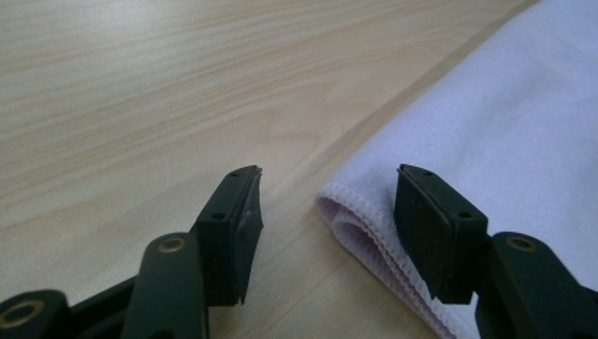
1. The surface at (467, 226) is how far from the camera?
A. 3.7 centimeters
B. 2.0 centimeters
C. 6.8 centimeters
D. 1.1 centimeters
C. 6.8 centimeters
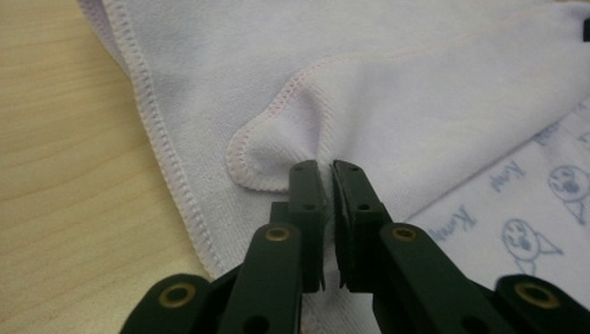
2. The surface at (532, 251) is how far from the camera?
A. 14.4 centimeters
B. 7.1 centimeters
A. 14.4 centimeters
